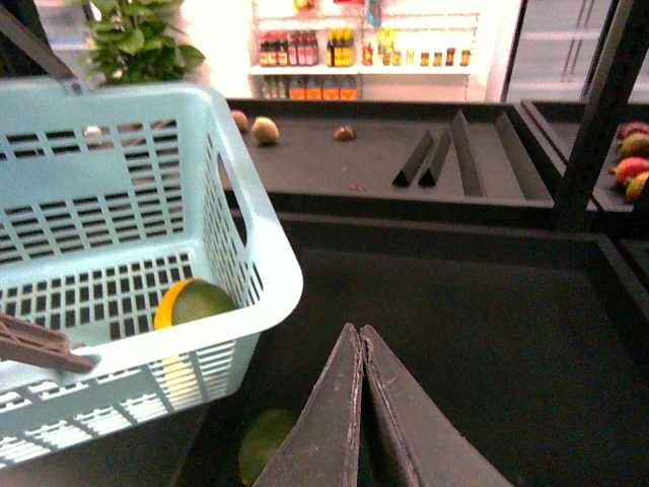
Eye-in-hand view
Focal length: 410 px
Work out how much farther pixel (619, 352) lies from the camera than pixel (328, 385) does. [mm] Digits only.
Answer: 512
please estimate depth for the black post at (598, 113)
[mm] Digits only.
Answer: 641
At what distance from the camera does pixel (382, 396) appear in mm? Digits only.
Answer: 74
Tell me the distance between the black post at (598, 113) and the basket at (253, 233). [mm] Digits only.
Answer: 636
